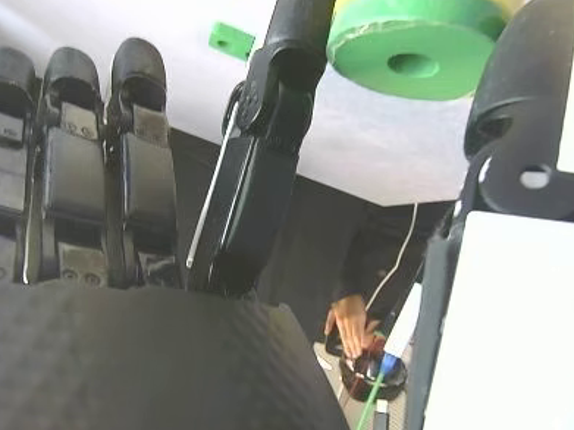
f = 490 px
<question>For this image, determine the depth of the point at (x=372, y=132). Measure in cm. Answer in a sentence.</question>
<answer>The camera's distance to the point at (x=372, y=132) comes out to 46.2 centimeters.</answer>
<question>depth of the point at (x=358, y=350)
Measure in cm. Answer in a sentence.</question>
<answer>The distance between the lens and the point at (x=358, y=350) is 147.3 centimeters.</answer>
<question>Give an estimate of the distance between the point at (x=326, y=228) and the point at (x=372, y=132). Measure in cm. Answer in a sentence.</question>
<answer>The point at (x=326, y=228) and the point at (x=372, y=132) sit about 67.2 centimeters from each other.</answer>
